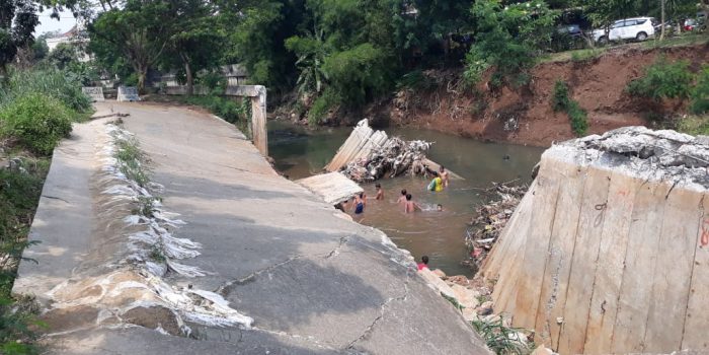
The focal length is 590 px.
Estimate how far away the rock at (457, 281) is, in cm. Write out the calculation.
Endpoints: (446, 277), (469, 283)
Actual span ≈ 38.4 cm
Span in the image = √((469 - 446)² + (283 - 277)²) = 24 px
Depth = focal length × actual span / span in the image = 590 × 38.4 / 24 = 944.0 cm
